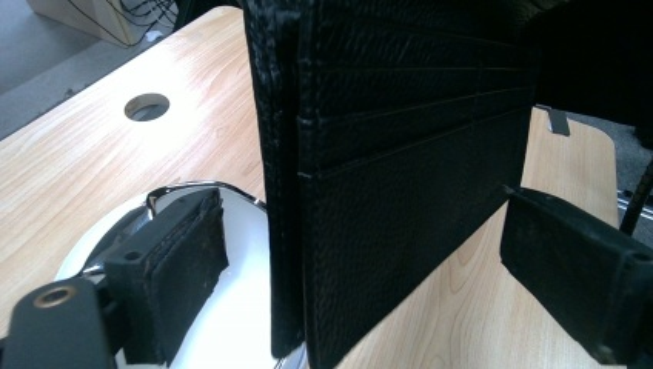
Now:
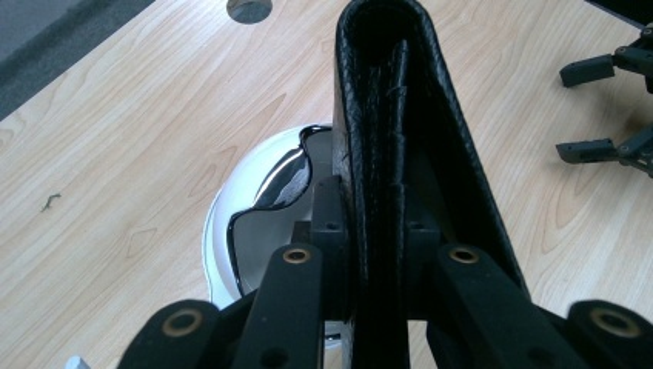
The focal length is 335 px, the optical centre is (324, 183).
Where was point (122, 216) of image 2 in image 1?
out of view
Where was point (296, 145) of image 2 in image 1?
[142, 203]
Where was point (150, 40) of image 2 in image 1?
[38, 145]
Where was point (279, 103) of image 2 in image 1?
hidden
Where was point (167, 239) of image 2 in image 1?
hidden
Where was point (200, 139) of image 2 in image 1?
[83, 232]
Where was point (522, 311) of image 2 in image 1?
on the gripper
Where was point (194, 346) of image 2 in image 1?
on the gripper
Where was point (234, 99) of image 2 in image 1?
[125, 188]
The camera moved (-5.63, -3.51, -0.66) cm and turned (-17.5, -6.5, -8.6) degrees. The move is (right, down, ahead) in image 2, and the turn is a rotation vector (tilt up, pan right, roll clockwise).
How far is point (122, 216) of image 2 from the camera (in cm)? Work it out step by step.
Same point in image 1: out of view, so can't triangulate
Depth by eye ≈ 28.0 cm
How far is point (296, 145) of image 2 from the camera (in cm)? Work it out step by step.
Same point in image 1: (142, 203)
Lens distortion: small
Without the rotation = (142, 203) rotated by (17.5, 6.5, 8.6) degrees = (189, 76)
Shift in x = 189 - 296 = -107 px
Pixels from centre = 189 - 324 = -135 px
Depth = (focal length × move right - pixels from centre × move ahead) / shift = (335 × (-5.63) - (-135) × (-0.66)) / (-107) = (-1886.05 - 89.1) / (-107) = -1975.15 / (-107) = 18.5 cm
